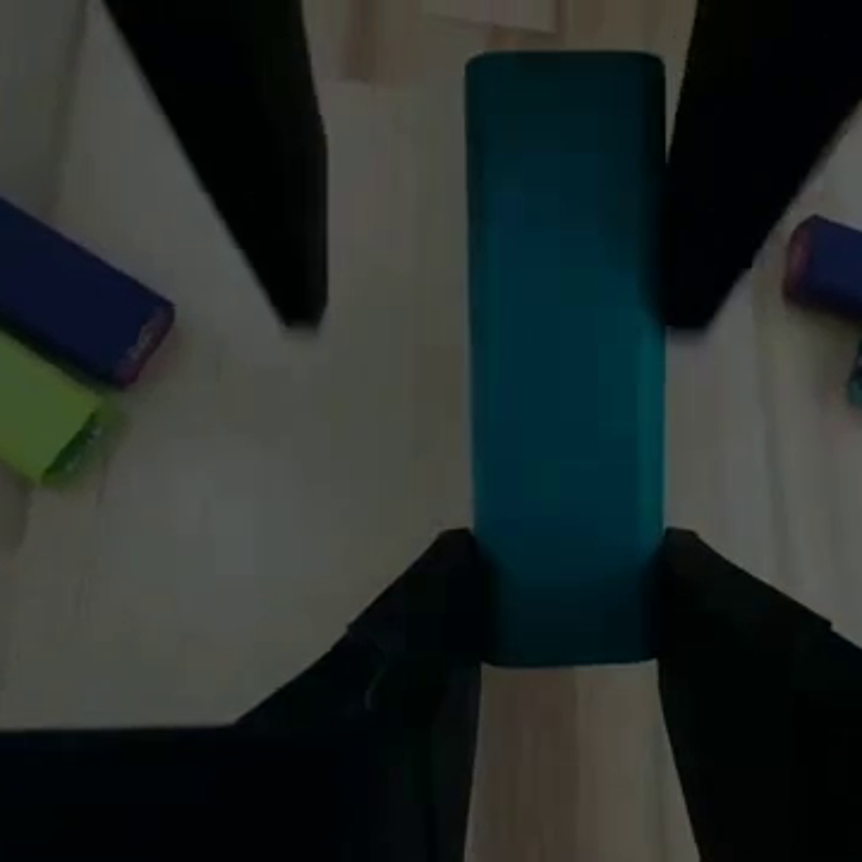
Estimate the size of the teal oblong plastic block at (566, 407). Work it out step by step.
Physical size: about 7.5 cm
Edge pixels: (566, 53), (566, 664)
Size in the image = 664 - 53 = 611 px
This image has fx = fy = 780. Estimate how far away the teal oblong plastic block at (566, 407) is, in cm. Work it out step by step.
Distance = focal length * physical size / size in the image = 780 * 7.5 / 611 = 9.6 cm
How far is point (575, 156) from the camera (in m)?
0.09
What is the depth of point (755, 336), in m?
0.23
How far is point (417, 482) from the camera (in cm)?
20.5
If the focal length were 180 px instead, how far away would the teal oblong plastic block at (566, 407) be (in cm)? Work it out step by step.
Distance = focal length * physical size / size in the image = 180 * 7.5 / 611 = 2.2 cm
